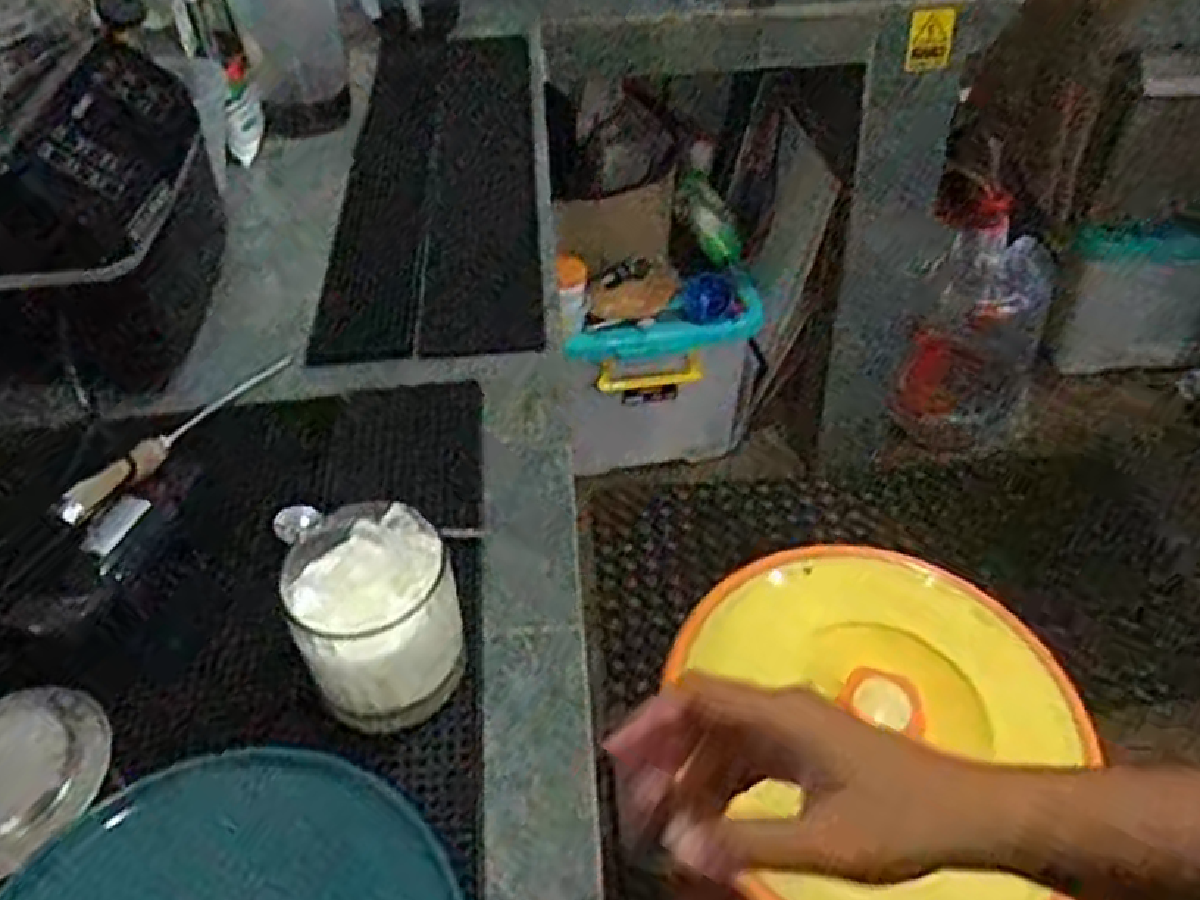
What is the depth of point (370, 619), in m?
0.470
